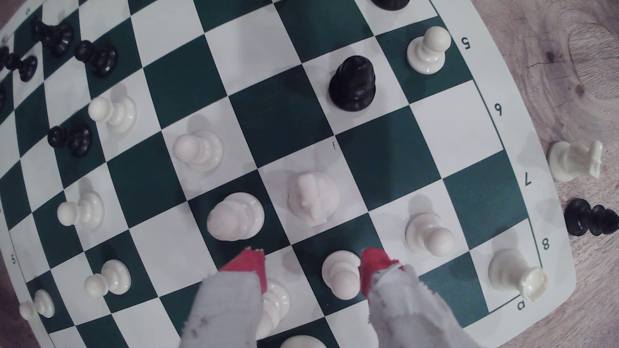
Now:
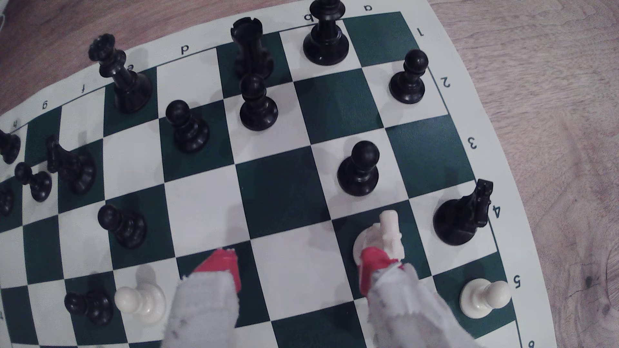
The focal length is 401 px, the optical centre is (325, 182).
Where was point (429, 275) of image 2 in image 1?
[373, 36]
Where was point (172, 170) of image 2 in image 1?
[137, 5]
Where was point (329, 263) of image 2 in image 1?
[277, 37]
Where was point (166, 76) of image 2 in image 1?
out of view
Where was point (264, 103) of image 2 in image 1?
out of view
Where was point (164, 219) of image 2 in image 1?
[133, 43]
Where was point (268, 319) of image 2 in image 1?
[227, 97]
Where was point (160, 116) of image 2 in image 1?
out of view
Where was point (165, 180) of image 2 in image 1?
[132, 14]
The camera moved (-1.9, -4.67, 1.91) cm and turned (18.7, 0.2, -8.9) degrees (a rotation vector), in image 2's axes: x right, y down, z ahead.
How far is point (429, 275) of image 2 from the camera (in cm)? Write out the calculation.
In image 1: (373, 36)
Lens distortion: too large to triangulate
Estimated depth ≈ 17.0 cm
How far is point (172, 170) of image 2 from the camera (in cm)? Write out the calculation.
In image 1: (137, 5)
Lens distortion: too large to triangulate
Estimated depth ≈ 18.3 cm
